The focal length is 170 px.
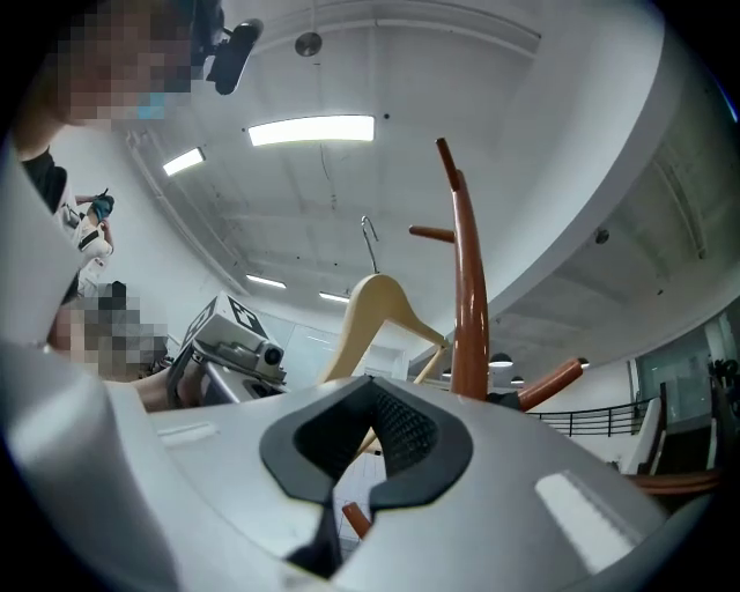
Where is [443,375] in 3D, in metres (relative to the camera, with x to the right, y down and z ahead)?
(2.590, 3.051, 5.799)

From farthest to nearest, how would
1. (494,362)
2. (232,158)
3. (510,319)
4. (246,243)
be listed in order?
1. (246,243)
2. (510,319)
3. (494,362)
4. (232,158)

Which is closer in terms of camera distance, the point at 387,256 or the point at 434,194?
the point at 434,194

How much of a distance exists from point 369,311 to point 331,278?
473.0 cm

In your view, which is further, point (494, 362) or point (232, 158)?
point (494, 362)

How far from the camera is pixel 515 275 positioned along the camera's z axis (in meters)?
1.09

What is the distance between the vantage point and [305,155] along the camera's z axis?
81.02 inches

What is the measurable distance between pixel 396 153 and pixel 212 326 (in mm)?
2530

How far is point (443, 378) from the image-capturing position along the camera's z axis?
594.9 cm

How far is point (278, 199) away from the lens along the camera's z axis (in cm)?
286.3

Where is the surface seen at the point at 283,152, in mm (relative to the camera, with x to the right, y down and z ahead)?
(-1331, -2100, 2019)

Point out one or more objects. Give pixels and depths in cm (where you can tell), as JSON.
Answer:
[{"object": "rack", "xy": [467, 289], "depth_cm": 16.0}, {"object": "hanger", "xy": [372, 303]}]

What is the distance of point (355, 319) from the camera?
142mm

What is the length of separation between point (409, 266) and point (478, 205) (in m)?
1.89

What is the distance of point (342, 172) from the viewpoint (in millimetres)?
2252

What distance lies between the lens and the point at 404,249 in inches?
130.31

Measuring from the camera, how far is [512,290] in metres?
1.18

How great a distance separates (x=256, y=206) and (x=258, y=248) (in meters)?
1.65
